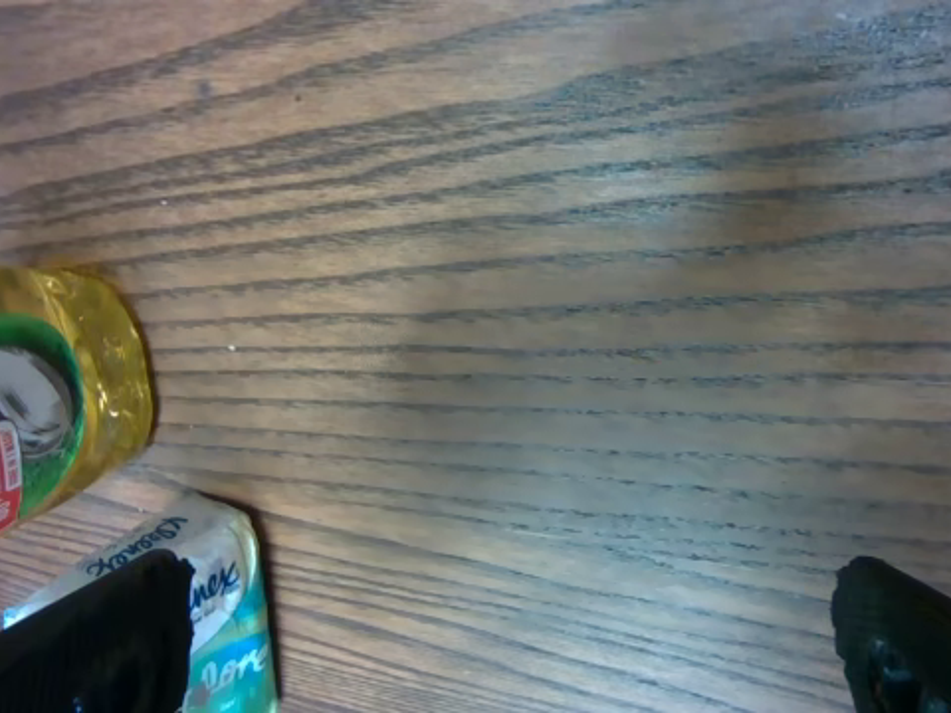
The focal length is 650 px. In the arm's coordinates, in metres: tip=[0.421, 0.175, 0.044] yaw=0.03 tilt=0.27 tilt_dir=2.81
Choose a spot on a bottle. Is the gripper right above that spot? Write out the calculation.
Bottle: pixel (26, 389)
Spot straight below the gripper: (588, 441)
Offset right in the picture ≈ -0.119 m
Offset up in the picture ≈ 0.011 m
Picture right, in the arm's axes = (cos(yaw), sin(yaw)) = (cos(0.03), sin(0.03)) = (1.000, 0.030)
Picture up, in the arm's axes = (-sin(yaw), cos(yaw)) = (-0.030, 1.000)
Move = offset right × picture right + offset up × picture up = -0.119 × (1.000, 0.030) + 0.011 × (-0.030, 1.000) = (-0.119, 0.007) m
Goal = tip + move = (0.421, 0.175) + (-0.119, 0.007) = (0.302, 0.182) m
Distance to move = √((-0.119)² + 0.007²) = 0.119 m
Lined up (within 0.02 m)? 0.119 ≥ 0.02, so no
